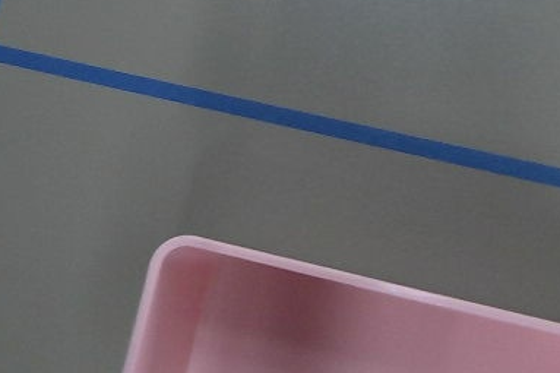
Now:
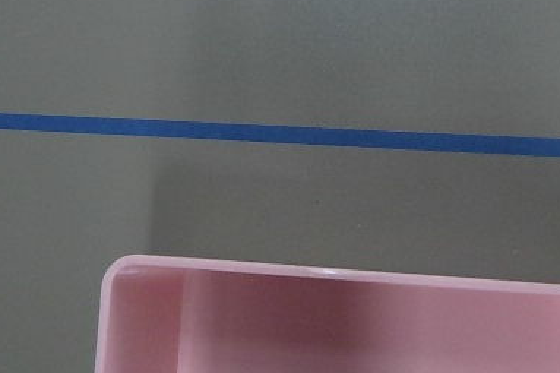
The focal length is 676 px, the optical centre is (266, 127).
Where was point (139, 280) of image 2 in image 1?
[185, 261]
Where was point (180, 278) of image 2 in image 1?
[210, 261]
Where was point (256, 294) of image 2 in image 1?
[286, 291]
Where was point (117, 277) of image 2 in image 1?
[169, 256]
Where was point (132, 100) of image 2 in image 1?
[186, 66]
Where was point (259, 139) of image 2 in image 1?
[314, 130]
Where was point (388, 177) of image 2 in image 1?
[443, 193]
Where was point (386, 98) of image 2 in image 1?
[454, 111]
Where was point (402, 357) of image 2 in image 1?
out of view
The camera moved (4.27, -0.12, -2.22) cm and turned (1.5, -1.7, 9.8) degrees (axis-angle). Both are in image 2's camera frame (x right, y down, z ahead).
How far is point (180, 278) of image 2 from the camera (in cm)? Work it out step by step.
Match in image 1: (210, 261)
Lens distortion: small
Without the rotation = (210, 261) rotated by (-1.5, 1.7, -9.8) degrees = (255, 285)
Shift in x = 255 - 180 = 75 px
Pixels from centre = 255 - 266 = -11 px
Depth = (focal length × move right - pixels from centre × move ahead) / shift = (676 × 4.27 - (-11) × (-2.22)) / 75 = (2886.52 - 24.42) / 75 = 2862.1 / 75 = 38.2 cm
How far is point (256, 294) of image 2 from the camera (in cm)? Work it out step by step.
Match in image 1: (286, 291)
Lens distortion: small
Without the rotation = (286, 291) rotated by (-1.5, 1.7, -9.8) degrees = (336, 303)
Shift in x = 336 - 256 = 80 px
Pixels from centre = 336 - 266 = 70 px
Depth = (focal length × move right - pixels from centre × move ahead) / shift = (676 × 4.27 - 70 × (-2.22)) / 80 = (2886.52 - (-155.4)) / 80 = 3041.92 / 80 = 38.0 cm
